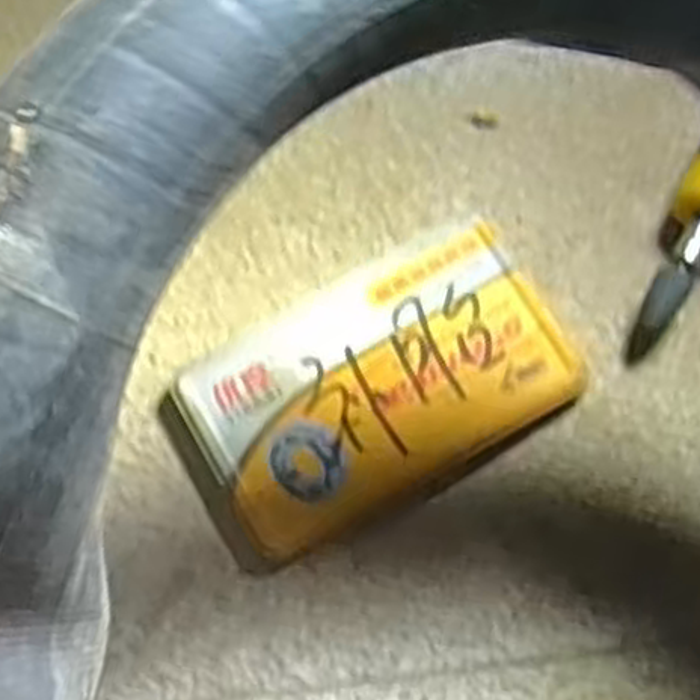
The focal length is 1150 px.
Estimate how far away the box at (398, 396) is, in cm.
52.6
